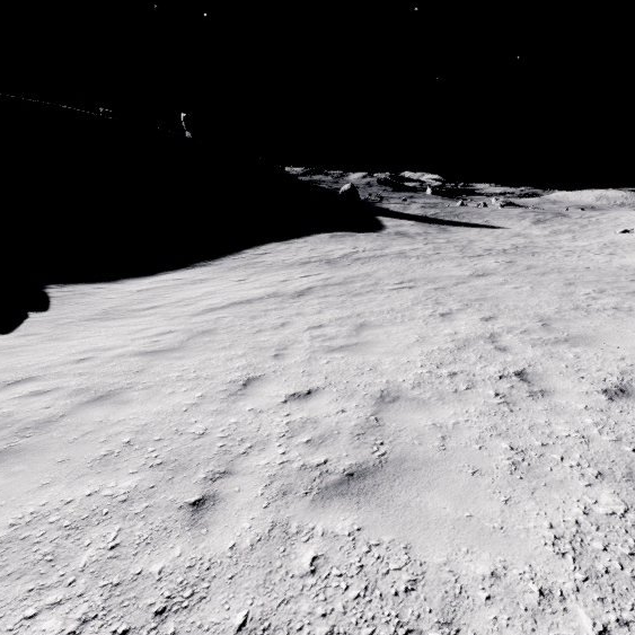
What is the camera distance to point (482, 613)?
2202mm

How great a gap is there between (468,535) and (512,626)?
0.64 meters

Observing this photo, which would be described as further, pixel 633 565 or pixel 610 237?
pixel 610 237

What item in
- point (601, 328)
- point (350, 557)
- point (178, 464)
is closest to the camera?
point (350, 557)

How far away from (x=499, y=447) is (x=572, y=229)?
43.6m

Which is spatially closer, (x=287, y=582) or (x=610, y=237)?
(x=287, y=582)

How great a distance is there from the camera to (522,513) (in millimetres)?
2942

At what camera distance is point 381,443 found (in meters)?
3.92

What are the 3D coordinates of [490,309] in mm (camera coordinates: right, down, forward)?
(4553, -220, 9813)

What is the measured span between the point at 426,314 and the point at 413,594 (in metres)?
7.98

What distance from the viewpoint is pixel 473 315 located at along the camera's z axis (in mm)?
9340

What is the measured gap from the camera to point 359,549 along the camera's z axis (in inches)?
104

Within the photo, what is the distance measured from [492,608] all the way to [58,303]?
56.3ft

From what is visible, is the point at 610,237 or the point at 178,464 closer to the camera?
the point at 178,464

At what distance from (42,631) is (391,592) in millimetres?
2085

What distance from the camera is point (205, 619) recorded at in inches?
85.2

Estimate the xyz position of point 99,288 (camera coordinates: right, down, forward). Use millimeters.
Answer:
(-10929, -1475, 17528)

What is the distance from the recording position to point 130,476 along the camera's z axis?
3.48 meters

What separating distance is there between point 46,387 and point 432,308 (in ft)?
29.6

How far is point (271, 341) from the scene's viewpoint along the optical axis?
325 inches

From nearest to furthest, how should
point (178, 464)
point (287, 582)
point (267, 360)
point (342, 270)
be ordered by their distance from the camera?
point (287, 582), point (178, 464), point (267, 360), point (342, 270)

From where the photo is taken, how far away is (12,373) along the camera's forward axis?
6.62m

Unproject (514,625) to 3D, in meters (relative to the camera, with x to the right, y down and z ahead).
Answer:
(1.11, 1.73, 2.13)
